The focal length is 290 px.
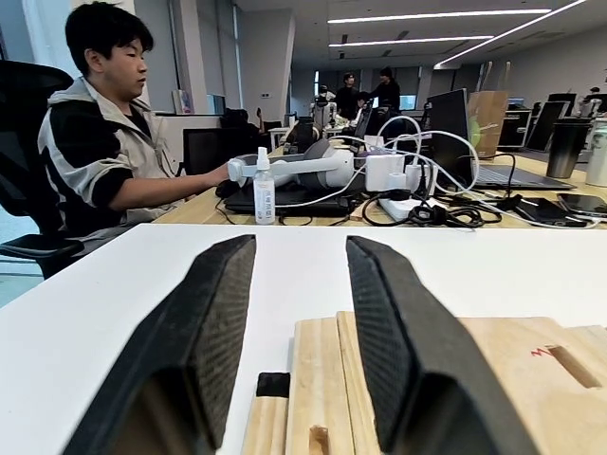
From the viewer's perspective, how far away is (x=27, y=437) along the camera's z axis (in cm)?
17.7

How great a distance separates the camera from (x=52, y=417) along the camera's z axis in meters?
0.191

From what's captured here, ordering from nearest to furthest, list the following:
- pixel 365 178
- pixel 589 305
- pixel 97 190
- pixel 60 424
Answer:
pixel 60 424 < pixel 589 305 < pixel 365 178 < pixel 97 190

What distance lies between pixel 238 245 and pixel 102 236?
0.964 m

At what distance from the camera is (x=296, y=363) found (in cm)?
20.2

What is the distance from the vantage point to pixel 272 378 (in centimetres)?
20.6

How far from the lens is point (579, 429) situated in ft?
0.492

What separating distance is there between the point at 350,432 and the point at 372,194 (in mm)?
561

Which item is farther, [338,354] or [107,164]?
[107,164]

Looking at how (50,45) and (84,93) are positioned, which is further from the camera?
(50,45)

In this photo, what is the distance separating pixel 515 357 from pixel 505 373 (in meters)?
0.019

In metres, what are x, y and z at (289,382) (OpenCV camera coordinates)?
(-0.008, 0.104, 0.202)

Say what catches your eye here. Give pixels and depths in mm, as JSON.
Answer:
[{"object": "wooden strips", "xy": [319, 380], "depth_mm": 188}]

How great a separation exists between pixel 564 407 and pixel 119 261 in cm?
47.3

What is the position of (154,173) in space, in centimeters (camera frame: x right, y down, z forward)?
(-48.3, -19.9, 94.3)

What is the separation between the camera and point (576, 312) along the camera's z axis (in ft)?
0.902

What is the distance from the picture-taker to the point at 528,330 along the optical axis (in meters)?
0.219

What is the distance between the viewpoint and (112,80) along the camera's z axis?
0.845 metres
